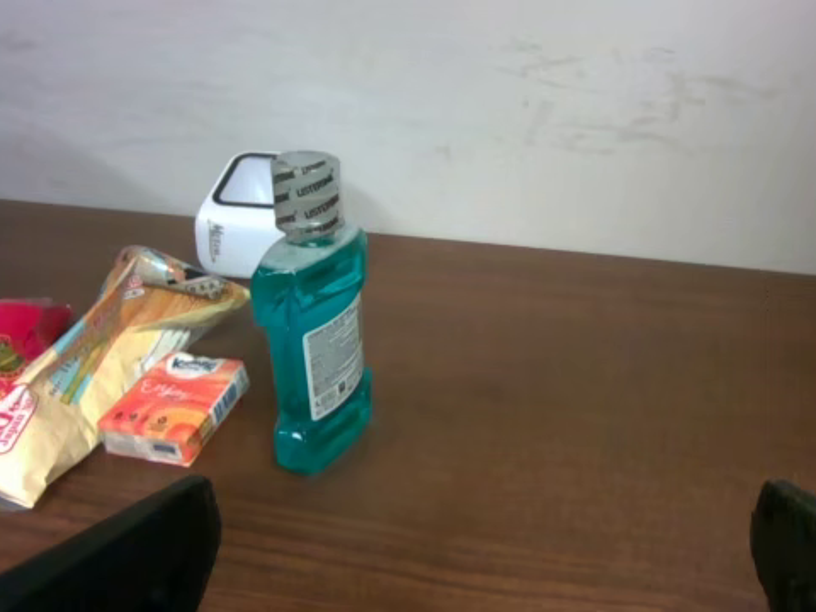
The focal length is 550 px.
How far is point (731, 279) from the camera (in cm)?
59.4
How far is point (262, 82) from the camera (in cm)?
57.1
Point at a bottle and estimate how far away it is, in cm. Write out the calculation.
Position in the image: (311, 269)
Edge pixels: (254, 314), (359, 310)
Span in pixels = √((359 - 254)² + (314 - 310)²) = 105 px
Physical span ≈ 5.4 cm
Distance = focal length × physical span / span in pixels = 550 × 5.4 / 105 = 28.3 cm
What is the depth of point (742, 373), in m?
0.438
